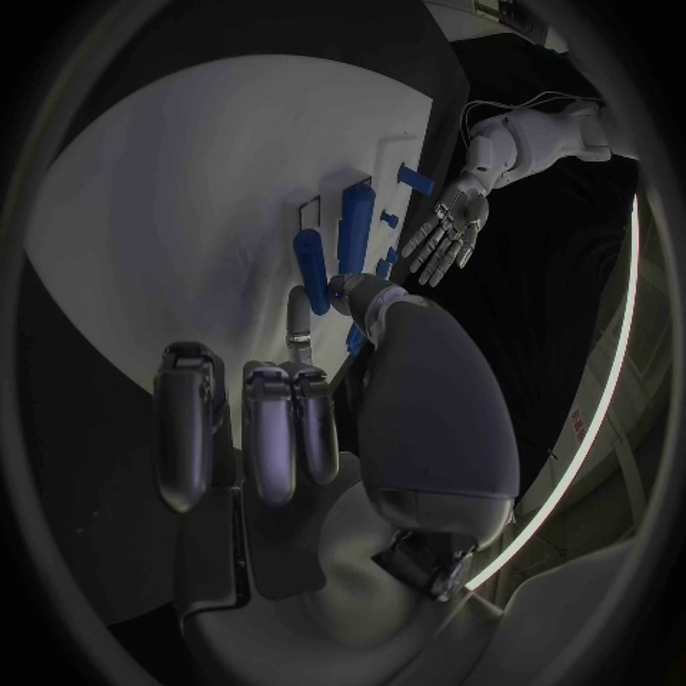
quick q: the blue block located at (x=355, y=227) farther from cam than the spot at pixel (x=216, y=313)? Yes or no?
Answer: yes
Range to the spot at pixel (x=379, y=146)? A rough figure will do. Write numbers in words.
Answer: six inches
What is the distance between the camera and the spot at pixel (x=217, y=262)? A rough figure will do. Write numbers in words.
Answer: three inches
Estimate how far from the lens the spot at pixel (x=283, y=160) is. A rough figure will do. Write numbers in words.
Answer: three inches
Estimate the true distance between the spot at pixel (x=290, y=255) and the blue block located at (x=355, y=227). A rough figure will do. Write numbers in words.
Answer: two inches
Could you work out the distance between the spot at pixel (x=379, y=146) and the spot at pixel (x=283, y=160)? A rough figure will do. Write numbers in words.
Answer: five inches
